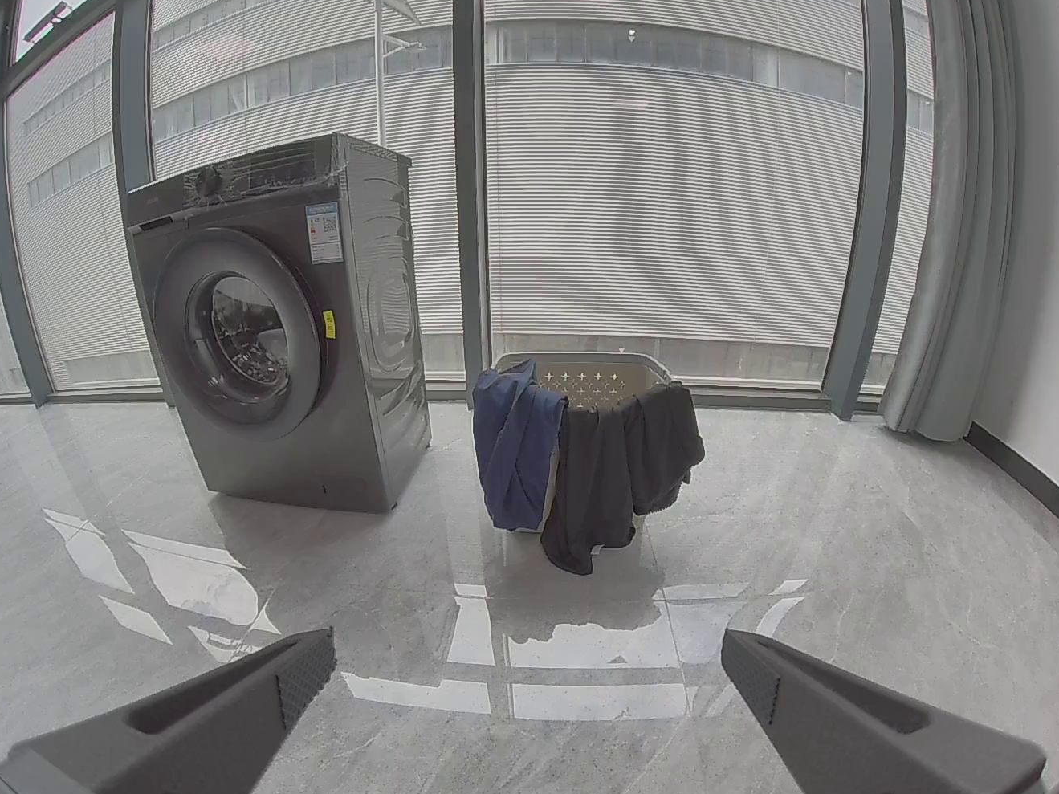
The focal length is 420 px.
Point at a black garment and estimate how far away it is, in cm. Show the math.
Location: (625, 458)
Edge pixels: (554, 495), (695, 463)
Span in pixels = √((695 − 554)² + (495 − 463)²) = 145 px
Actual span ≈ 28.3 cm
Distance = focal length × actual span / span in pixels = 420 × 28.3 / 145 = 82.0 cm
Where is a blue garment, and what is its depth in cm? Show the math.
Location: (519, 419)
Edge pixels: (474, 443), (554, 445)
Span in pixels = √((554 − 474)² + (445 − 443)²) = 80 px
Actual span ≈ 14.9 cm
Distance = focal length × actual span / span in pixels = 420 × 14.9 / 80 = 78.2 cm
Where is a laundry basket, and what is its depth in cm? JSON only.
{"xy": [599, 380], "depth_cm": 100.9}
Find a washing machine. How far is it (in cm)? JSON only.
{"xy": [278, 256], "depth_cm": 67.2}
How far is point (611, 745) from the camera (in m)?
0.511
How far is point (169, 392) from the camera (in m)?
1.596
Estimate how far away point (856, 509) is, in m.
0.954
